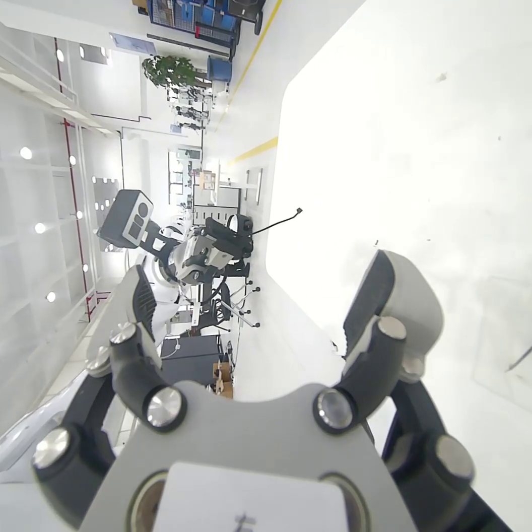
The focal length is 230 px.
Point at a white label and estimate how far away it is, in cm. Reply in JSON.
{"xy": [201, 497], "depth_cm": 4.6}
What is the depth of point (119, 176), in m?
6.548
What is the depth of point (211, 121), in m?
5.840
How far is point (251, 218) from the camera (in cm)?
330.7
